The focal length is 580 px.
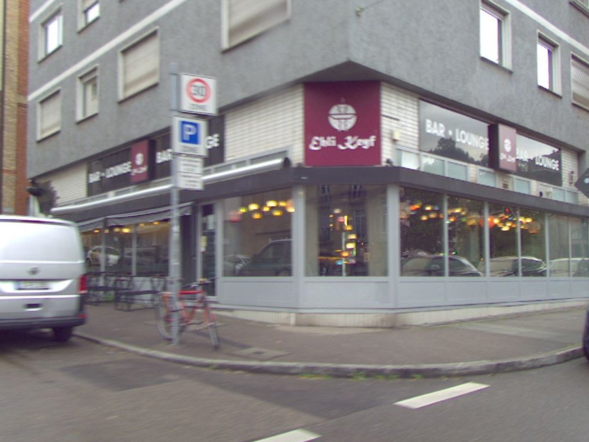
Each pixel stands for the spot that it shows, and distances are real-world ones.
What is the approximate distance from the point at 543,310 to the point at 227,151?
7.79 m

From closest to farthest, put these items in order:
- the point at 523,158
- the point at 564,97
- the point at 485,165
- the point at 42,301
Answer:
1. the point at 42,301
2. the point at 485,165
3. the point at 523,158
4. the point at 564,97

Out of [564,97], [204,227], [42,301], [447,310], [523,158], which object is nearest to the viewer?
[42,301]

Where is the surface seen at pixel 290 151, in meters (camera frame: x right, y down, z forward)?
(-0.09, -1.25, 10.96)

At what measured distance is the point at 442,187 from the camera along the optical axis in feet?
37.5

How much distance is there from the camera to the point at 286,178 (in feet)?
33.7

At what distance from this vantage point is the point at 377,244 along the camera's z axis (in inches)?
410

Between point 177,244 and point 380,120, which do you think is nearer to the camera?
point 380,120

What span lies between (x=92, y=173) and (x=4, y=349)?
9.53m

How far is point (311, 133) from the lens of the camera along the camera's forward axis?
10739 mm

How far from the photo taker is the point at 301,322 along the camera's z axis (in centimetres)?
1017

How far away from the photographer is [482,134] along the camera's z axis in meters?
13.2

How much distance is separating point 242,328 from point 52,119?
12.8 metres

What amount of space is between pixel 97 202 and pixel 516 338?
36.9ft

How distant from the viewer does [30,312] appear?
322 inches

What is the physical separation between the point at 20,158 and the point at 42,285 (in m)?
18.9

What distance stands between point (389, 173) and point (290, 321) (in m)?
3.04

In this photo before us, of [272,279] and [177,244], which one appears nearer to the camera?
[272,279]

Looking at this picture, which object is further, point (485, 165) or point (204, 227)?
point (485, 165)

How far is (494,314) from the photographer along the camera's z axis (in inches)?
489

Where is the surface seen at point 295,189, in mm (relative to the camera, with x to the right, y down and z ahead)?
(6, -538, 10423)

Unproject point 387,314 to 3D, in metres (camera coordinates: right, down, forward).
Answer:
(1.61, 1.57, 10.19)

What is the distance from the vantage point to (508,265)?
44.1ft
